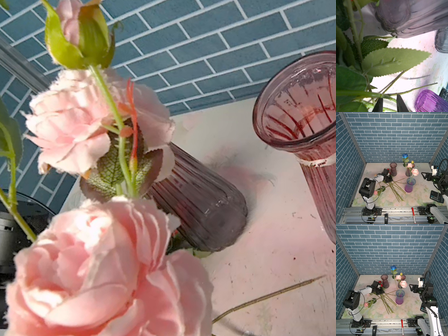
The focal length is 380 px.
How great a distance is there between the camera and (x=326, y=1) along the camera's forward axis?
0.52m

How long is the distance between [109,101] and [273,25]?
0.49m

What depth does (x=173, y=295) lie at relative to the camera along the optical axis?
139 mm

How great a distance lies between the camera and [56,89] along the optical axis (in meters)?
0.21

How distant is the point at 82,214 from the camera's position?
0.527 ft

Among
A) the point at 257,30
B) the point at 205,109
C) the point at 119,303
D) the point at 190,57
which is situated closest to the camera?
the point at 119,303

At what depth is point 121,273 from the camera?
13.7 cm

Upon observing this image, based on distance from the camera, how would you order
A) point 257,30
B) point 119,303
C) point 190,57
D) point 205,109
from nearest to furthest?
point 119,303, point 257,30, point 190,57, point 205,109

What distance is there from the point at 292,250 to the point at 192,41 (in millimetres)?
408

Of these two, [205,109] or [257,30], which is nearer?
[257,30]

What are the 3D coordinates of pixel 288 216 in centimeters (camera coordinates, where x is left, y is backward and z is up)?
(-17.3, -51.0, -6.4)

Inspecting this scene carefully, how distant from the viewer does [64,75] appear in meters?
0.21

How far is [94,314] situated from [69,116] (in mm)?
98

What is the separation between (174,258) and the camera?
5.92 inches

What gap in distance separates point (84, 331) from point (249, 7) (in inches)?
22.26

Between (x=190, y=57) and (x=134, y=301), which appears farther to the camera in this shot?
(x=190, y=57)

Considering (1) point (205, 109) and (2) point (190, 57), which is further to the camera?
(1) point (205, 109)

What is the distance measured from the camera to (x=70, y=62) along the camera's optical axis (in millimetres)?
186

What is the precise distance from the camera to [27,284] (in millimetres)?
148

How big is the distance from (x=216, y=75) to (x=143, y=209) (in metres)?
0.63

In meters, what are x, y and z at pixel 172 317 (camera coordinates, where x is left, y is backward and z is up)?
(-0.003, -0.137, -0.049)

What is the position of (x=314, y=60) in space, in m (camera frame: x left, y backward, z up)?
(-0.132, -0.315, 0.091)

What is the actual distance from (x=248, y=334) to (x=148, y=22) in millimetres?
524
